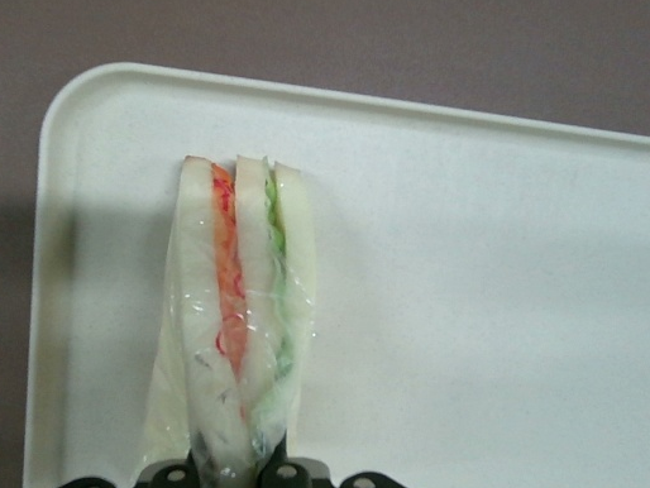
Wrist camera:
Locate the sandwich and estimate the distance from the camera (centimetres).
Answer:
(240, 311), 14.9 centimetres
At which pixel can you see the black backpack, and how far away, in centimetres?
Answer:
no black backpack in this image
